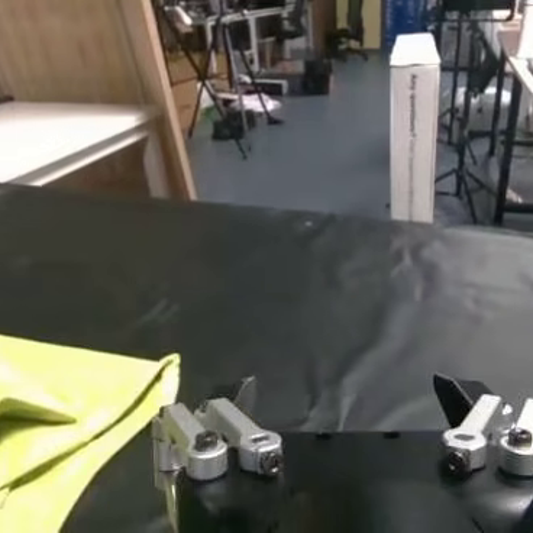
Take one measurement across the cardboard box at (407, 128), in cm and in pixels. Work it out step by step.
True span: about 10.9 cm
Endpoints: (391, 128), (436, 128)
Apparent span = 436 - 391 = 45 px
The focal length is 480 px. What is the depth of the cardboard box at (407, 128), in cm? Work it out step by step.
Depth = focal length * true span / apparent span = 480 * 10.9 / 45 = 116.3 cm
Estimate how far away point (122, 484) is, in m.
0.311
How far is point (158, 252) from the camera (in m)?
0.579
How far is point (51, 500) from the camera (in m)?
0.297
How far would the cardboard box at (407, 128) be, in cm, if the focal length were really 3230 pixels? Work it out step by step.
Depth = focal length * true span / apparent span = 3230 * 10.9 / 45 = 782.4 cm
